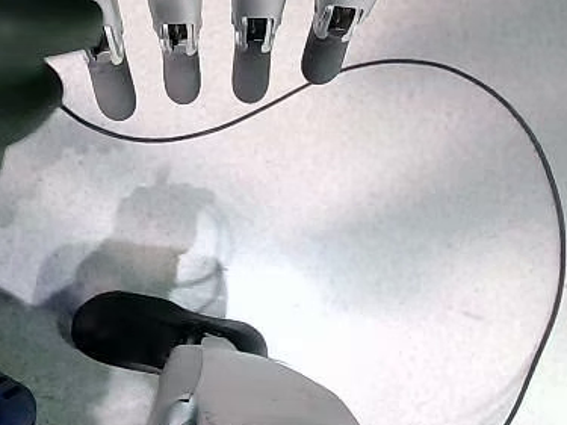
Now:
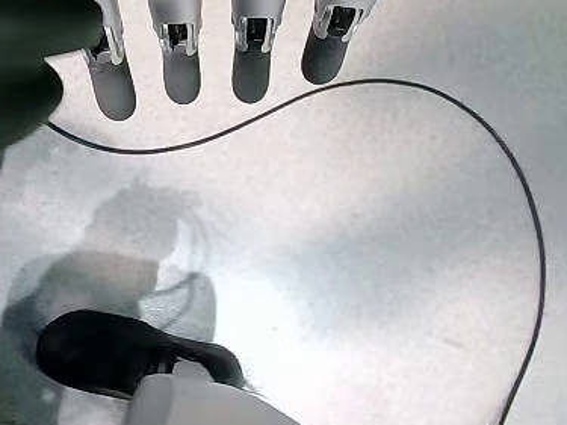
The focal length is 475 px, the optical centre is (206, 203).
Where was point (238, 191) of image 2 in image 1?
[257, 174]
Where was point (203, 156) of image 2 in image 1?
[222, 142]
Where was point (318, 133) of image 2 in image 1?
[334, 115]
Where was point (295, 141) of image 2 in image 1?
[312, 124]
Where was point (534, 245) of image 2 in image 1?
[554, 218]
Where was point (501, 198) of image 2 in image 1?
[519, 173]
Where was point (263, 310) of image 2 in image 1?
[285, 288]
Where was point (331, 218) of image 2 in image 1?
[349, 198]
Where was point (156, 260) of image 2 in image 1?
[180, 244]
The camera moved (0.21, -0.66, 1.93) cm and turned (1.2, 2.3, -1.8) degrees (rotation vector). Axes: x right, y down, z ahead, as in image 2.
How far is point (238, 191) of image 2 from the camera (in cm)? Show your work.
Same point in image 1: (257, 174)
Lens distortion: small
Corrected for the turn = (257, 174) rotated by (-1.2, -2.3, 1.8) degrees = (238, 185)
Parallax in y = 185 − 191 = -6 px, too small to triangulate
Estimated depth ≈ 51.3 cm
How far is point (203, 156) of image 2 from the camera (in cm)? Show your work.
Same point in image 1: (222, 142)
Lens distortion: small
Corrected for the turn = (222, 142) rotated by (-1.2, -2.3, 1.8) degrees = (205, 152)
Parallax in y = 152 − 156 = -4 px, too small to triangulate
Estimated depth ≈ 51.4 cm
